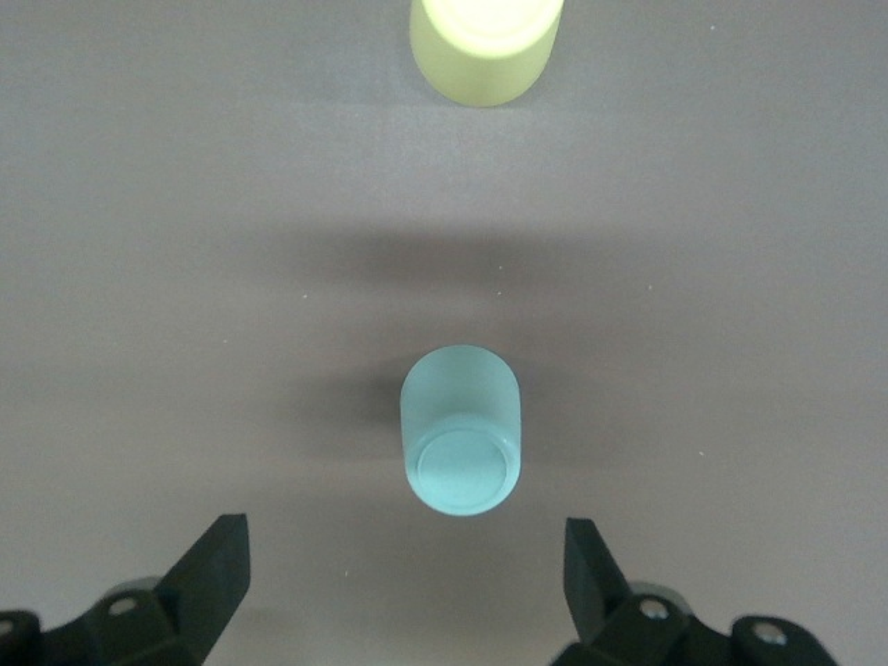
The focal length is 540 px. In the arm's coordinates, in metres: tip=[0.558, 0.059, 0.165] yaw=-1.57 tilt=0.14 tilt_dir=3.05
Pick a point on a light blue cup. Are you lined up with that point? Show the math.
Light blue cup: at (461, 401)
Going straight down, the gripper lands at: (428, 381)
Error right in the picture ≈ 0.017 m
Error up in the picture ≈ -0.002 m
Picture right, in the arm's axes = (cos(yaw), sin(yaw)) = (cos(-1.57), sin(-1.57)) = (0.001, -1.000)
Picture up, in the arm's axes = (-sin(yaw), cos(yaw)) = (1.000, 0.001)
Move = error right * picture right + error up * picture up = 0.017 * (0.001, -1.000) + (-0.002) * (1.000, 0.001) = (-0.002, -0.017) m
Target = tip + move = (0.558, 0.059) + (-0.002, -0.017) = (0.556, 0.042) m
Length of the move = sqrt((-0.002)^2 + (-0.017)^2) = 0.017 m
Lined up (within 0.02 m)? 0.017 < 0.02, so yes
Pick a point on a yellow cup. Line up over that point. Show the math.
Yellow cup: at (482, 52)
Going straight down, the gripper lands at: (428, 381)
Error right in the picture ≈ 0.026 m
Error up in the picture ≈ 0.153 m
Picture right, in the arm's axes = (cos(yaw), sin(yaw)) = (cos(-1.57), sin(-1.57)) = (0.001, -1.000)
Picture up, in the arm's axes = (-sin(yaw), cos(yaw)) = (1.000, 0.001)
Move = error right * picture right + error up * picture up = 0.026 * (0.001, -1.000) + 0.153 * (1.000, 0.001) = (0.153, -0.026) m
Target = tip + move = (0.558, 0.059) + (0.153, -0.026) = (0.711, 0.033) m
Length of the move = sqrt(0.153^2 + (-0.026)^2) = 0.155 m
Lined up to begin with (within 0.02 m)? 0.155 >= 0.02, so no
